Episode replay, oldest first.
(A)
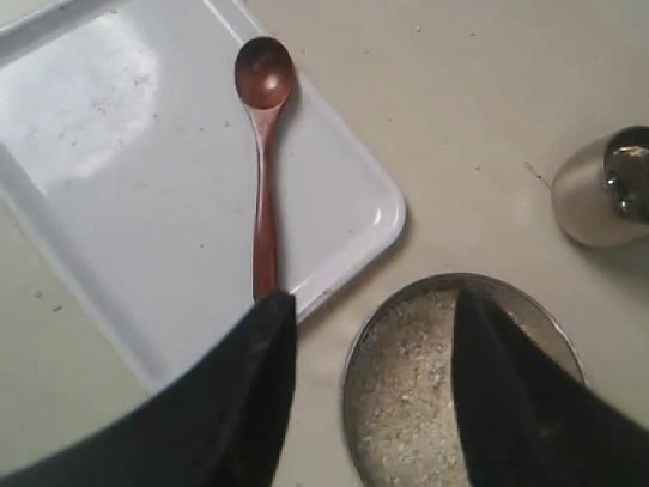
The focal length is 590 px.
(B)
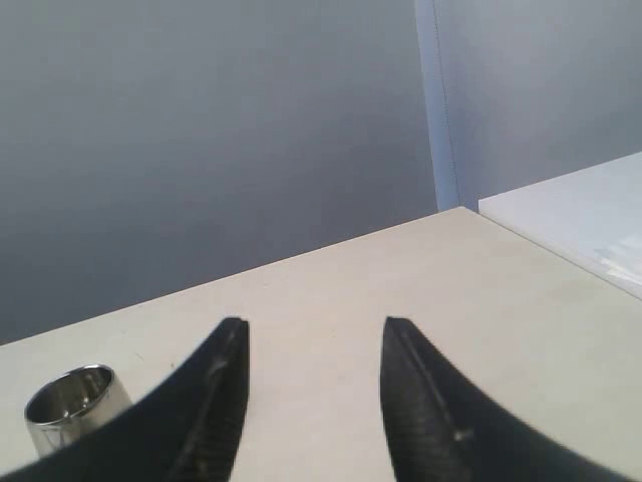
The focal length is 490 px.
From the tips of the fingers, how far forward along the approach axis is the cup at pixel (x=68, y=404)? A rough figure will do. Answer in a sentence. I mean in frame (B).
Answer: Looking down the gripper's axis, the fingertips are behind the cup at pixel (x=68, y=404) by 23 centimeters.
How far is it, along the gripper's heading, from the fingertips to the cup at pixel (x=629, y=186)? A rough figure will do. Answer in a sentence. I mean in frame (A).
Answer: Ignoring sideways offset, the cup at pixel (x=629, y=186) is ahead of the fingertips along the gripper's pointing direction by 26 centimeters.
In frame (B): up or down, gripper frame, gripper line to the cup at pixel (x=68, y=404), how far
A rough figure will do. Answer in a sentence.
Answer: Viewed through the wrist-mounted camera, the cup at pixel (x=68, y=404) is displaced vertically from the gripper's boresight by 21 centimeters down.
